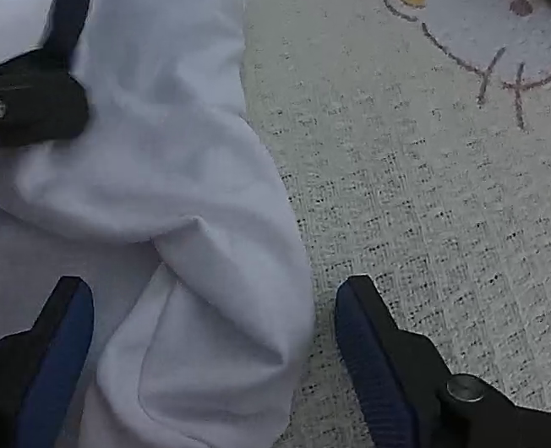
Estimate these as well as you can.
farther target (the surface at [394, 65], the surface at [373, 272]) = The surface at [394, 65]
est. distance the surface at [172, 294] to the surface at [66, 391] = 3.9 cm
the surface at [422, 428] depth value = 7.7 cm
more remote of the surface at [66, 391] and the surface at [36, 208] = The surface at [36, 208]
depth of the surface at [290, 231] = 13.0 cm
depth of the surface at [172, 294] = 12.6 cm
